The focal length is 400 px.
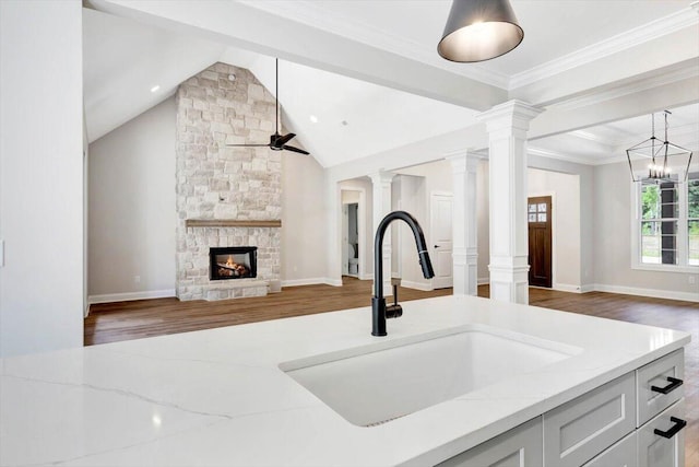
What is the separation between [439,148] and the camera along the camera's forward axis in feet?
19.7

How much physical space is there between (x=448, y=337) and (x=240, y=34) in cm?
217

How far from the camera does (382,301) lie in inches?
49.0

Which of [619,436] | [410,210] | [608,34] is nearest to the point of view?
[619,436]

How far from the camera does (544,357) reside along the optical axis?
4.02 ft

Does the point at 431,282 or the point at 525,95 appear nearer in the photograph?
the point at 525,95

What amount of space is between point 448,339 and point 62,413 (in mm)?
1072

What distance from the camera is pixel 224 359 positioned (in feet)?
3.44

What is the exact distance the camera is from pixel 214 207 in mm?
7277

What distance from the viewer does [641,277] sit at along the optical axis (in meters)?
7.45

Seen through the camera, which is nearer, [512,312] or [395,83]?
[512,312]

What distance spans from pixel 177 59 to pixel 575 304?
23.0 ft

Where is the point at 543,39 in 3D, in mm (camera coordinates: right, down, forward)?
(1450, -1446, 3002)

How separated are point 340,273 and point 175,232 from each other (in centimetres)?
351

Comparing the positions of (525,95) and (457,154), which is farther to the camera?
(457,154)

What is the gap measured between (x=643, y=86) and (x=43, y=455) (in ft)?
16.3

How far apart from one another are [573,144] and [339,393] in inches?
283

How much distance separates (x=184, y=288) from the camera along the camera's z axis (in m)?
6.88

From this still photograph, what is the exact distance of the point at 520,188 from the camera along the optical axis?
11.9ft

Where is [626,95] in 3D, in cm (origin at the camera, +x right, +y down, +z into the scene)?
(281, -140, 407)

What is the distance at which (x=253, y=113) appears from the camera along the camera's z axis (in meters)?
7.73

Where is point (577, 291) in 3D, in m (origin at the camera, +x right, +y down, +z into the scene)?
(4.47, 1.14, 7.87)

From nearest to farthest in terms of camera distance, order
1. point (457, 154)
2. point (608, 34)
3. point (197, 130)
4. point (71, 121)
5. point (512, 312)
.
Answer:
point (512, 312) → point (71, 121) → point (608, 34) → point (457, 154) → point (197, 130)
